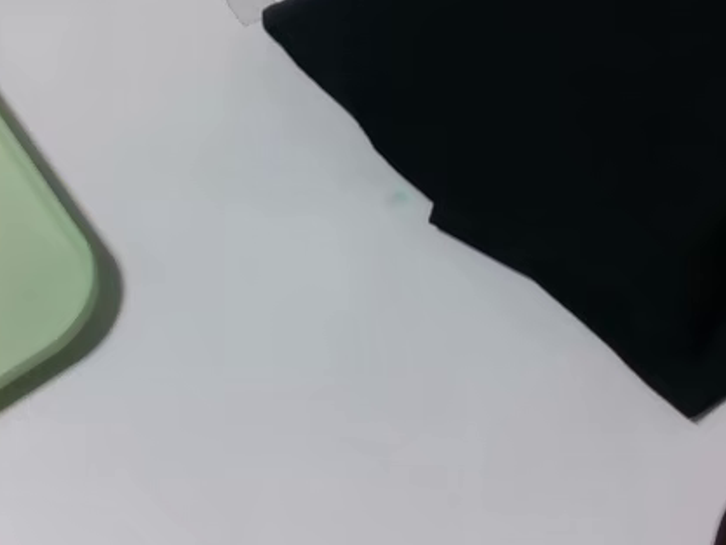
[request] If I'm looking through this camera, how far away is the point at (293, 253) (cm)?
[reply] 41.2 cm
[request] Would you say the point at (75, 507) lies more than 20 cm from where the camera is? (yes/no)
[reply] Yes
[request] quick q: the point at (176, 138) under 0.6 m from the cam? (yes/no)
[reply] Yes
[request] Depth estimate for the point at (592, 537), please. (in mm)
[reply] 355 mm
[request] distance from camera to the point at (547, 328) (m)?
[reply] 0.389 m
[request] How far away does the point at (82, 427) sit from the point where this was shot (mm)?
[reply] 387 mm
